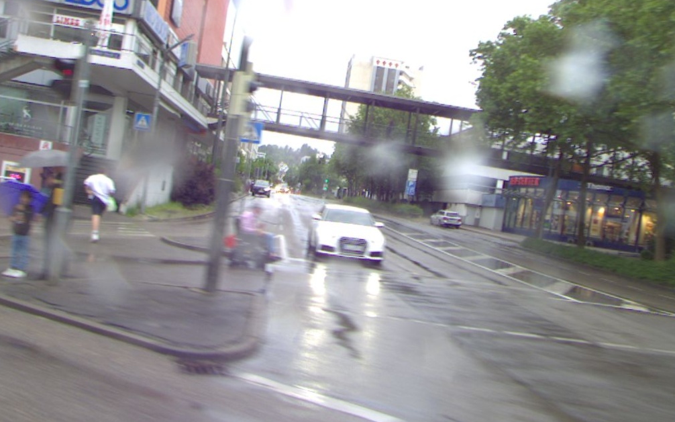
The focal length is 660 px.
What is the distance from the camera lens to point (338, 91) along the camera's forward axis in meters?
46.9

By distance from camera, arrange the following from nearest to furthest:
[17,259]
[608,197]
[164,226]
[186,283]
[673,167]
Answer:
[17,259]
[186,283]
[164,226]
[673,167]
[608,197]

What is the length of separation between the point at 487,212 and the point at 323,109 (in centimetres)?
2923

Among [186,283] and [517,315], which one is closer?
[186,283]

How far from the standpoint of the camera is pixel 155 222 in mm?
24449

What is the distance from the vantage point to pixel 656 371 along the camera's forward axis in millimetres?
8434

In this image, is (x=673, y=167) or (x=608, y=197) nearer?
(x=673, y=167)

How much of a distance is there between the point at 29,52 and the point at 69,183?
19235 millimetres

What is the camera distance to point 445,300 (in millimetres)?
12756

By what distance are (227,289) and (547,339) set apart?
4988 millimetres

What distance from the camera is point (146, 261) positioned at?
1301 centimetres

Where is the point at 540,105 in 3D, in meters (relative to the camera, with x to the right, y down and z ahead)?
(10.72, -5.36, 35.47)

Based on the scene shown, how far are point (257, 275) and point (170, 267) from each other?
169cm

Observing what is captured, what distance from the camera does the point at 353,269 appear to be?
16942 mm

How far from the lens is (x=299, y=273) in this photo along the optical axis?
14148 millimetres

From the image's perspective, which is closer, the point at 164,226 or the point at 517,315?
the point at 517,315

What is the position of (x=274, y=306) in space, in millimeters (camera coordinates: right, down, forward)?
(-930, 1348, 9703)

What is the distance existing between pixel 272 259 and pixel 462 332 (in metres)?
5.67

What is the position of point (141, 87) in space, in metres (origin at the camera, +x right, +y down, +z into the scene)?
(-8.72, -5.26, 29.05)

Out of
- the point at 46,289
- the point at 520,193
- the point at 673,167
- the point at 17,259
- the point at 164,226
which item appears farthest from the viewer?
the point at 520,193

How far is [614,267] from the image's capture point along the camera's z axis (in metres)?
31.9

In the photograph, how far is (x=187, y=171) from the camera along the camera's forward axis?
3231 cm

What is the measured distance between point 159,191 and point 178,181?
10.8 feet
